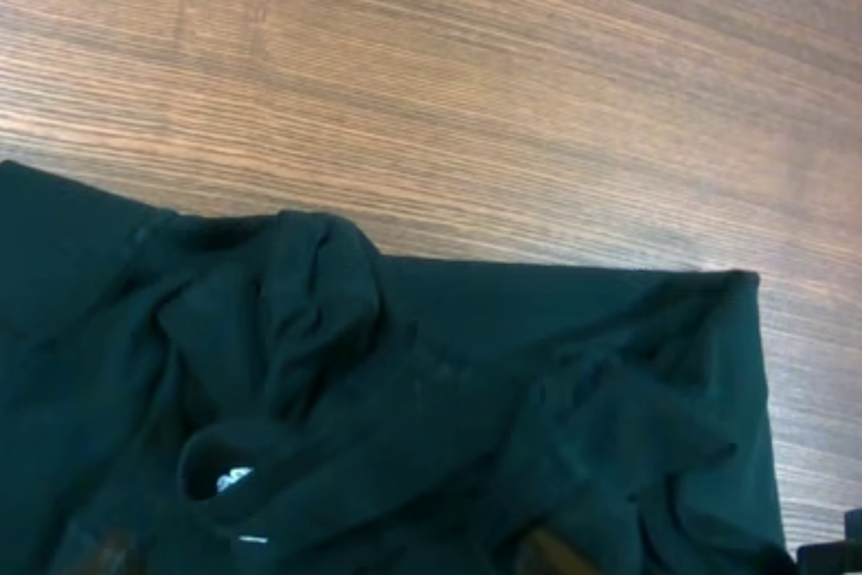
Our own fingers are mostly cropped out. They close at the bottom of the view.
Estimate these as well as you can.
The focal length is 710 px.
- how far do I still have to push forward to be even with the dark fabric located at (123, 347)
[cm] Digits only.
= 16.3
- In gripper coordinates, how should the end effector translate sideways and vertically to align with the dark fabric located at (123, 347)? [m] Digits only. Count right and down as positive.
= [-0.079, 0.057]
